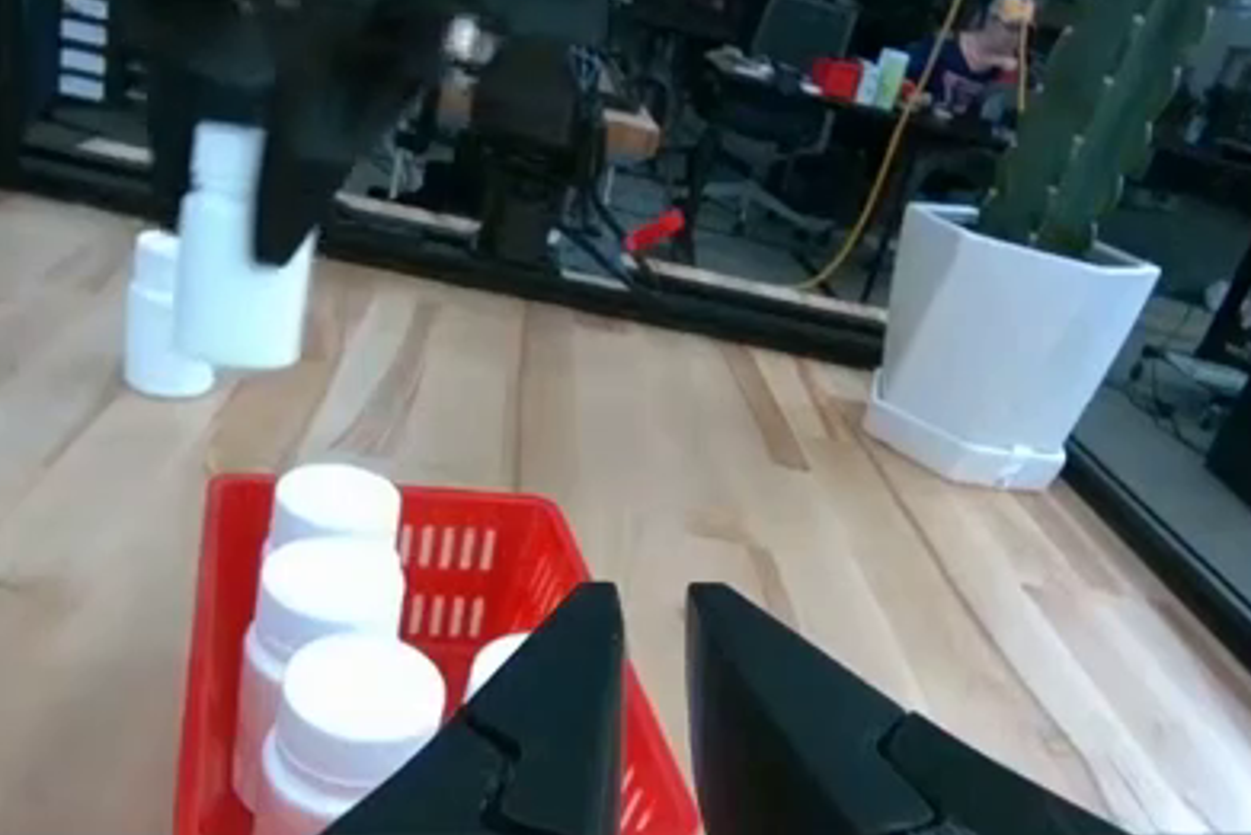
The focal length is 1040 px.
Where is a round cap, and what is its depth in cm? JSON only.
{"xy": [337, 500], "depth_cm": 29.8}
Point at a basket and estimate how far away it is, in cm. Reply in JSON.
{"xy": [487, 545], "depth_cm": 35.6}
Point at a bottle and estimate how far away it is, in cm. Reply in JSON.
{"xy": [366, 689], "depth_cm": 23.0}
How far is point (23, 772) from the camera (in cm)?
28.2
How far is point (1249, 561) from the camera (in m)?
2.723
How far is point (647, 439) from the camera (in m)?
0.575
